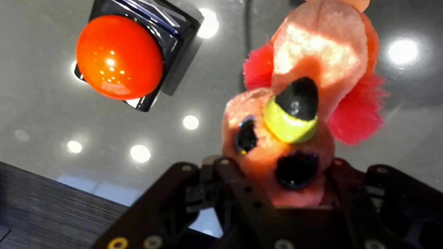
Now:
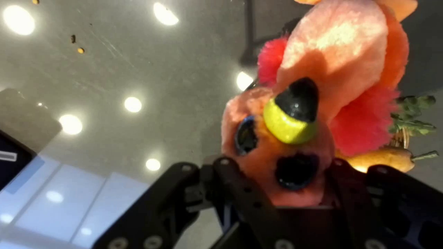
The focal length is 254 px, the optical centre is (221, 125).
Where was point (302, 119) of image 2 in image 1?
moved
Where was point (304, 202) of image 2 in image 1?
moved
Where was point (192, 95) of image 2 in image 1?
out of view
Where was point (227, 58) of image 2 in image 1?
out of view
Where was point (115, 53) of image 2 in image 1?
out of view
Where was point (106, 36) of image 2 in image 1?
out of view
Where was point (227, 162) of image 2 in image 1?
on the gripper
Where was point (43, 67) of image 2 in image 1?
out of view
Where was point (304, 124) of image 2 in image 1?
moved
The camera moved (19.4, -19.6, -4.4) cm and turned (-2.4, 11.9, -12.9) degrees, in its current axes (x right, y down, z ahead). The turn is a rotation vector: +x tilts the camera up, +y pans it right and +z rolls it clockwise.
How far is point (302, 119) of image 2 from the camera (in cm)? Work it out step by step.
Match in image 1: it moved, so can't triangulate
Depth by eye ≈ 11.6 cm
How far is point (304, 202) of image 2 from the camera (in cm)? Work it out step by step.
Match in image 1: it moved, so can't triangulate
Depth by eye ≈ 12.4 cm
